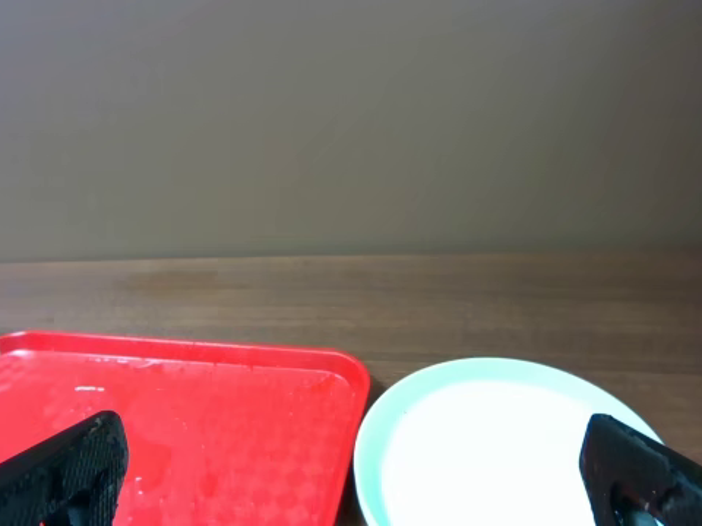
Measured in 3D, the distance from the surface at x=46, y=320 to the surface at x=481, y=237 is 54 cm.
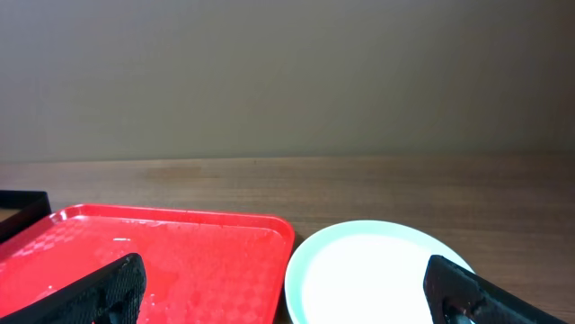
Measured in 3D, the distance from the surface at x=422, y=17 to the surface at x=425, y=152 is 26 cm.
